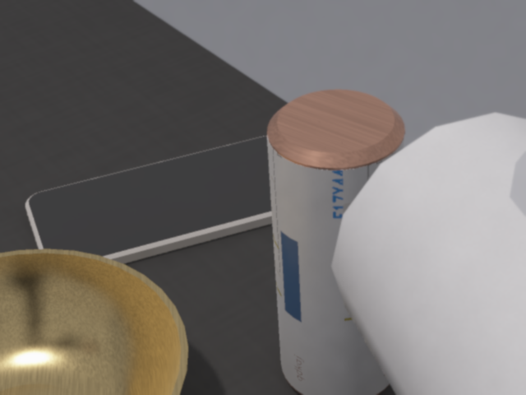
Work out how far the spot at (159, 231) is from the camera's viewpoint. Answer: 56.6 cm
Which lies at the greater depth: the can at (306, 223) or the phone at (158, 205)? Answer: The phone
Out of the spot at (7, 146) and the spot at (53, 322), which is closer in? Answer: The spot at (53, 322)
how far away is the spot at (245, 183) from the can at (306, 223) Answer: 18.8 cm
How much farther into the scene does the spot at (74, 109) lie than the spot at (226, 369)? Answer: 19.1 cm
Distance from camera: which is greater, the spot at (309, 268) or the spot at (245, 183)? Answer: The spot at (245, 183)
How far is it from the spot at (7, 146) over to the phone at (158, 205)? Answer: 12.7 cm
